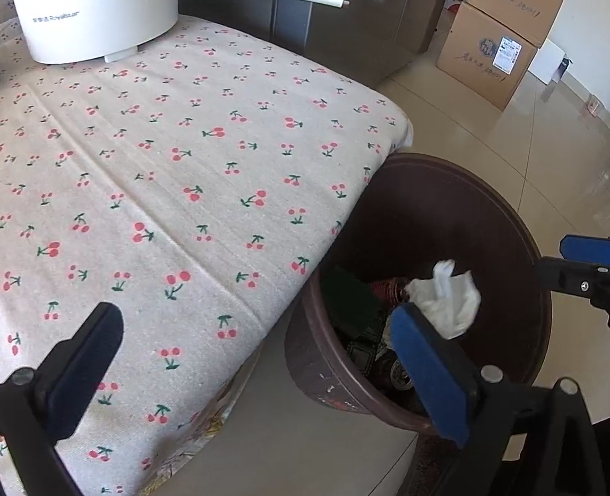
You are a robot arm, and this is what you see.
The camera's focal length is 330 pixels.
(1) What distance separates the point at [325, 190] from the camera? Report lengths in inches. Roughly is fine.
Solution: Approximately 9 inches.
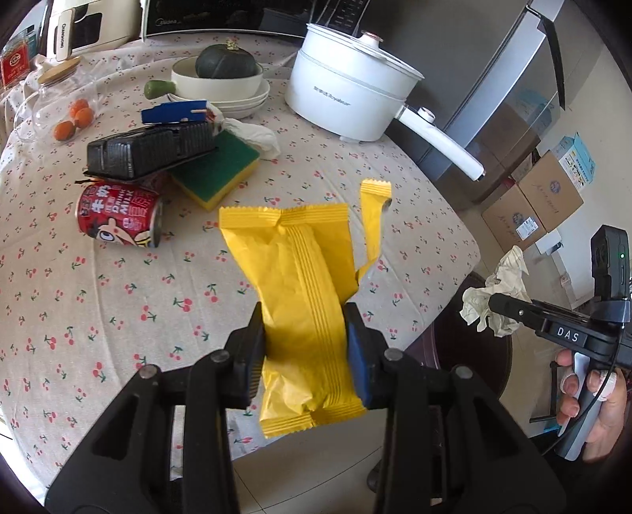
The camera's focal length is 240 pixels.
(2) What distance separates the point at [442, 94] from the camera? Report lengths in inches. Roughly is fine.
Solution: Approximately 17 inches.
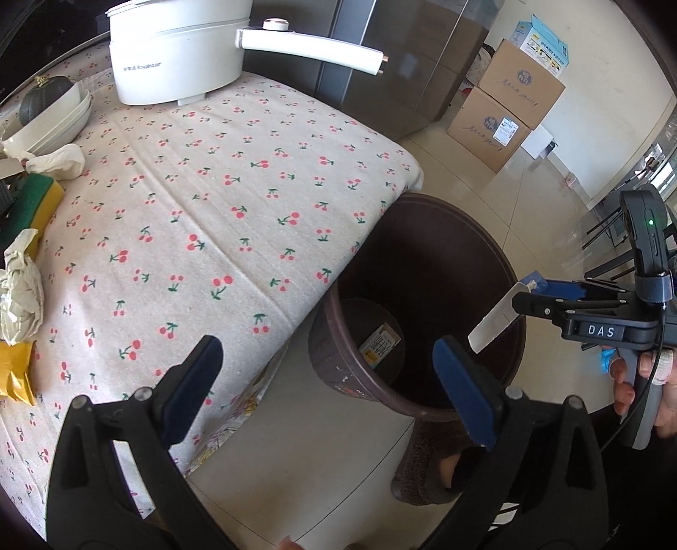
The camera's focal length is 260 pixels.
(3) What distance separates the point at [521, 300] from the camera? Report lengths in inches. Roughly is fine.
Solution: Approximately 7 inches.
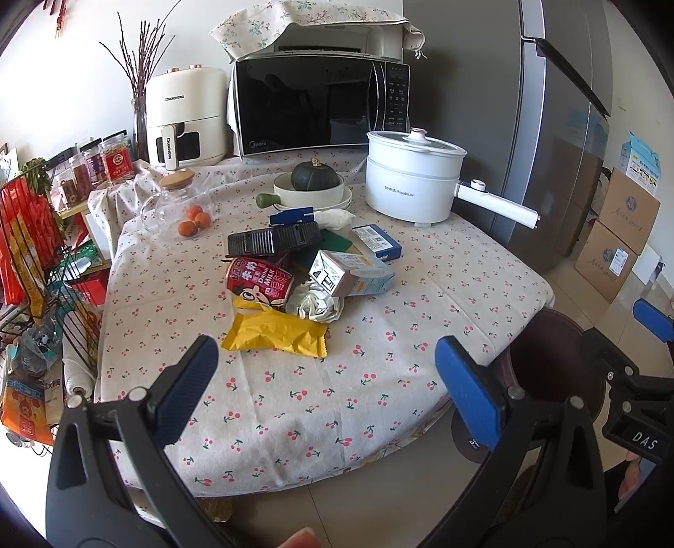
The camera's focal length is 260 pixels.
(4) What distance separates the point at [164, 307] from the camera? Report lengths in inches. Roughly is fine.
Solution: Approximately 13 inches.
